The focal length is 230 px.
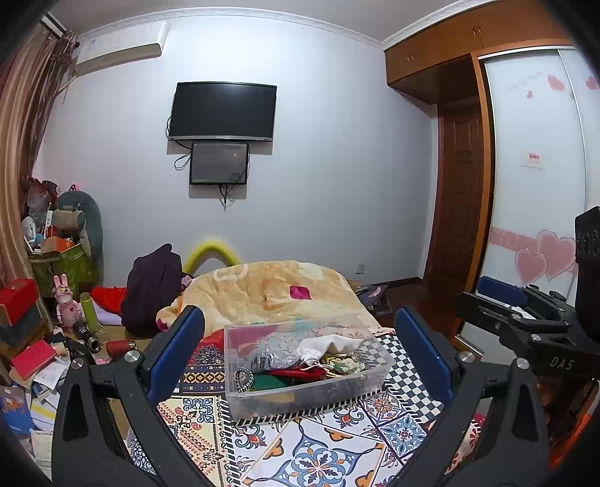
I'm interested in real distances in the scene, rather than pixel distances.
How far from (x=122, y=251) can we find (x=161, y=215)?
443mm

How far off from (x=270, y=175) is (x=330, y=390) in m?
1.532

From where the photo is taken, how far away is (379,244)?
209.5cm

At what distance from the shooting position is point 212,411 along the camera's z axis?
26.7 centimetres

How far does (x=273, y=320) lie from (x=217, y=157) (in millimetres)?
1163

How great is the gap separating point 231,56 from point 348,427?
81.11 inches

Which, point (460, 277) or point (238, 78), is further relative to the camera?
point (460, 277)

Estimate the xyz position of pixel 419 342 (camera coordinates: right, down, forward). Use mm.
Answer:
(54, 46, 88)

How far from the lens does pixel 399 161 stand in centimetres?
195.8

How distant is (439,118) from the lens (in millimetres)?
1913

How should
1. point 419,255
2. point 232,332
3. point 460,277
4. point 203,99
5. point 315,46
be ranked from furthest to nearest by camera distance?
point 419,255, point 460,277, point 315,46, point 203,99, point 232,332

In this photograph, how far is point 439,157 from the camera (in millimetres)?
2022

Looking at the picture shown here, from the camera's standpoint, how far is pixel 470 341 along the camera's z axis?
3.755ft

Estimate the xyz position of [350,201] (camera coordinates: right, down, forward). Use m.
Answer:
(0.415, -0.338, 1.877)

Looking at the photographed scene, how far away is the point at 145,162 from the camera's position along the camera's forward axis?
1.289 metres

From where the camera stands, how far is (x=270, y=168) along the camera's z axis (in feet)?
5.273

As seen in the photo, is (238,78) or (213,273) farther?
(238,78)
